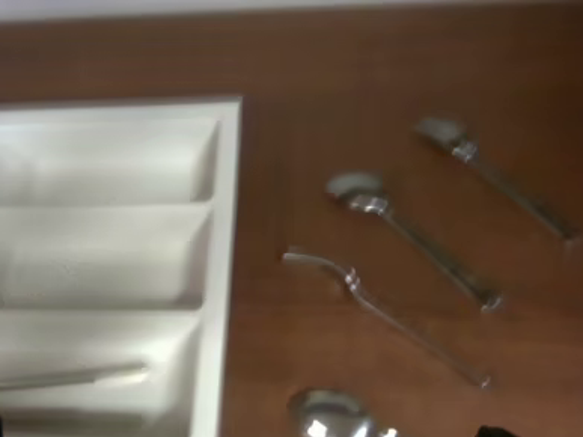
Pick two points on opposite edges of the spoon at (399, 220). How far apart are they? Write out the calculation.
Real span ≈ 17.8 cm
Edges: (339, 175), (500, 296)
Span in the image = √((500 - 339)² + (296 - 175)²) = 201 px
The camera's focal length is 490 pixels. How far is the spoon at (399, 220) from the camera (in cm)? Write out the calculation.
Depth = focal length × real span / span in the image = 490 × 17.8 / 201 = 43.4 cm
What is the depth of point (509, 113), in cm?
49.0
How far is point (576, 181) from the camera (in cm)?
44.4
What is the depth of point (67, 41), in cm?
62.1
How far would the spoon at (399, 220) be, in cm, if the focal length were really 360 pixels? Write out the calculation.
Depth = focal length × real span / span in the image = 360 × 17.8 / 201 = 31.9 cm
